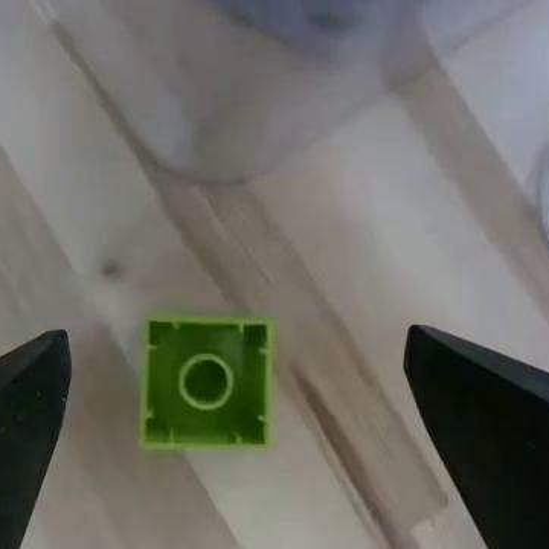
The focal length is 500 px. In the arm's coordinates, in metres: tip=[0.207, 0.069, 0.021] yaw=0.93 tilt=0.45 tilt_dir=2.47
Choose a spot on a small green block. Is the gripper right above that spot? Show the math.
Small green block: pixel (208, 353)
Spot straight below the gripper: (246, 352)
Error right in the image ≈ -0.010 m
Error up in the image ≈ 0.000 m
Image right, in the arm's axes = (cos(yaw), sin(yaw)) = (cos(0.93), sin(0.93)) = (0.598, 0.802)
Image up, in the arm's axes = (-sin(yaw), cos(yaw)) = (-0.802, 0.598)
Move = error right × image right + error up × image up = -0.010 × (0.598, 0.802) + 0.000 × (-0.802, 0.598) = (-0.006, -0.008) m
Target = tip + move = (0.207, 0.069) + (-0.006, -0.008) = (0.201, 0.061) m
Distance to move = √((-0.006)² + (-0.008)²) = 0.010 m
Lined up (within 0.02 m)? 0.010 < 0.02, so yes
